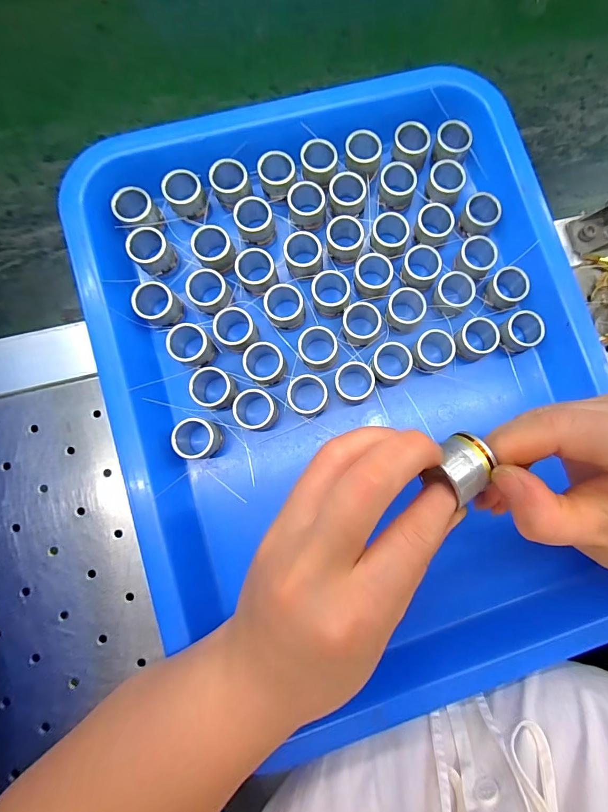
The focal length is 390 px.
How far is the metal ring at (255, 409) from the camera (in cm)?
24.3
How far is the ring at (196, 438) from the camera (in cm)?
23.9
